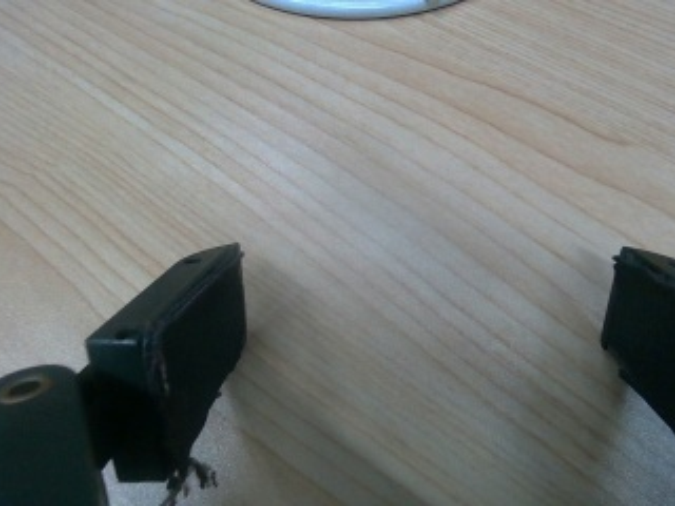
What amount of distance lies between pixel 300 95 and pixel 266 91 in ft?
0.035

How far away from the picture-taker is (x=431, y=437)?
0.308 feet

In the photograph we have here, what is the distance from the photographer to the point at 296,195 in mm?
123

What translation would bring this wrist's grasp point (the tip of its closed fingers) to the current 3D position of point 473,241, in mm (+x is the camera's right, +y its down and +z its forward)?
(15, -9, 2)

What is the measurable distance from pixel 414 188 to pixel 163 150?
2.81 inches

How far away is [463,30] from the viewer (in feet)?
0.480

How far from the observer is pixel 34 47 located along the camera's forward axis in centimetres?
15.7

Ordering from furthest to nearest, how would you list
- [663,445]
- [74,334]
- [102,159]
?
[102,159] > [74,334] > [663,445]

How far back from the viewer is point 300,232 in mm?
118

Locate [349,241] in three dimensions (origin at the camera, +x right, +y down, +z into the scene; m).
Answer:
(0.003, -0.003, 0.116)

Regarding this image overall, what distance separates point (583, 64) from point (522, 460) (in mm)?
118

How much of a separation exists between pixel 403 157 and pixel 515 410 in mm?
71

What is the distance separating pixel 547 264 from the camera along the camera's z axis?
0.356ft

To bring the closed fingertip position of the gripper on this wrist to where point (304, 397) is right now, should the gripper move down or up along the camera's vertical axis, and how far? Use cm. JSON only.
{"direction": "down", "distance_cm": 2.5}

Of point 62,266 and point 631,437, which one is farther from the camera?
point 62,266

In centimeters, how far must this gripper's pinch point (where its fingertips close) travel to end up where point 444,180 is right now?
3.0

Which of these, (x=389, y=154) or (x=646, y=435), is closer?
(x=646, y=435)

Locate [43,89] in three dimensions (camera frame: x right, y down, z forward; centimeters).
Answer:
(-9.0, -5.0, 14.8)

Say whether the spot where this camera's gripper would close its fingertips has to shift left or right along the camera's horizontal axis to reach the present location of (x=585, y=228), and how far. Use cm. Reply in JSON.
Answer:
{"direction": "right", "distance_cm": 4.4}

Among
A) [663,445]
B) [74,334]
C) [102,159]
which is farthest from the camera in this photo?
[102,159]

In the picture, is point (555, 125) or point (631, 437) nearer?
point (631, 437)

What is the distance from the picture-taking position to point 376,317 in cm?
10.6

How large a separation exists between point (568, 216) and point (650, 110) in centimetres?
4.8

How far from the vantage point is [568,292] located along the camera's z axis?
10.5 cm

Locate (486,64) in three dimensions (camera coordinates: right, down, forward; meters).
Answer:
(0.047, -0.059, 0.139)

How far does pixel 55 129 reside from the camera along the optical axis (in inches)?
5.53

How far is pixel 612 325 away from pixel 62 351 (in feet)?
0.387
